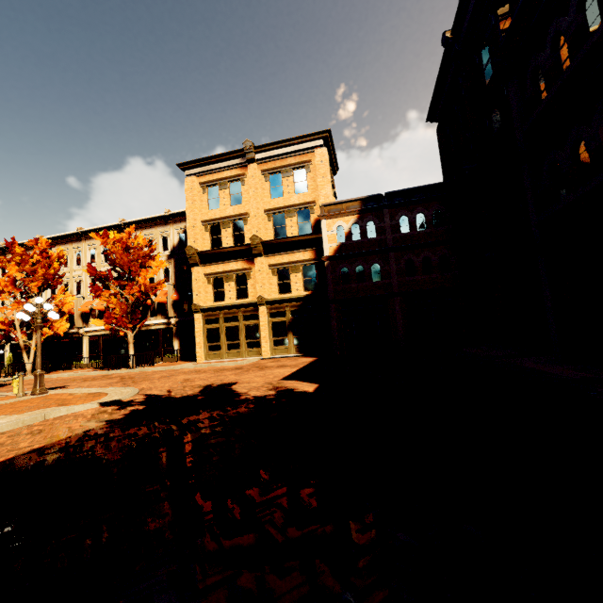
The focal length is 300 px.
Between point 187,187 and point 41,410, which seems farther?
point 187,187

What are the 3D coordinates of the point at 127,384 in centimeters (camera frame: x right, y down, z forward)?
(-759, 364, 1317)

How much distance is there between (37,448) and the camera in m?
5.16

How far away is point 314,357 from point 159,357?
13.9 metres

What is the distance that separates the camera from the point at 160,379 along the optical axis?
14242 mm

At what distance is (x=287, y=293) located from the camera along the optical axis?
21.0 meters

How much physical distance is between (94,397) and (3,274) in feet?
71.5

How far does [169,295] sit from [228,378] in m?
17.0

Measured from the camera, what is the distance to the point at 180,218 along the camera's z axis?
1094 inches

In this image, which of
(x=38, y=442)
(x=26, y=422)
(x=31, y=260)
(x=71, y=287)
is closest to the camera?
(x=38, y=442)

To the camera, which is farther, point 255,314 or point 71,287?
point 71,287

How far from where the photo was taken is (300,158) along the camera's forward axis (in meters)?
21.5

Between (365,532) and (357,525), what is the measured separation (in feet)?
0.37

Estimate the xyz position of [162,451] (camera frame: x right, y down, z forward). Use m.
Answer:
(-2.06, 2.23, 4.47)

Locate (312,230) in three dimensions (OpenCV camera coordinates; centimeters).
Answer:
(75, -491, 2083)

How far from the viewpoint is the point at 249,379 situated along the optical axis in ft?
37.8

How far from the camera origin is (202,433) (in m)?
5.18

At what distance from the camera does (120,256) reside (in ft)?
66.9

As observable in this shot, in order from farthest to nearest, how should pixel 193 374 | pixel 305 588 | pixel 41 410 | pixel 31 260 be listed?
pixel 31 260 → pixel 193 374 → pixel 41 410 → pixel 305 588

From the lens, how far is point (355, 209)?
19375mm

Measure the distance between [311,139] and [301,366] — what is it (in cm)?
1584

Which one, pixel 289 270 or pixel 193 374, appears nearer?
pixel 193 374

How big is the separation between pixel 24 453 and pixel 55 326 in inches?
996
